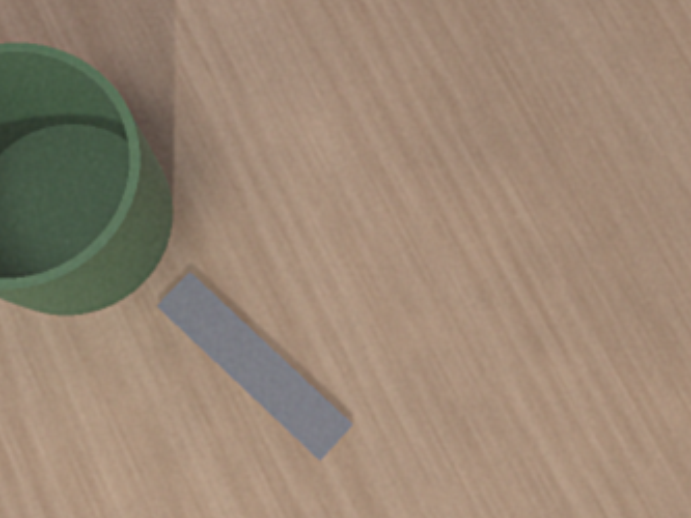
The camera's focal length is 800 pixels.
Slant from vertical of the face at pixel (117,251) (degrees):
0 degrees
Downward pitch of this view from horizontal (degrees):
78 degrees
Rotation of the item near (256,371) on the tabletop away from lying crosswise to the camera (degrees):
43 degrees
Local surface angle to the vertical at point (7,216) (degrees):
90 degrees
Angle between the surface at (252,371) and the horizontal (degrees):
0 degrees
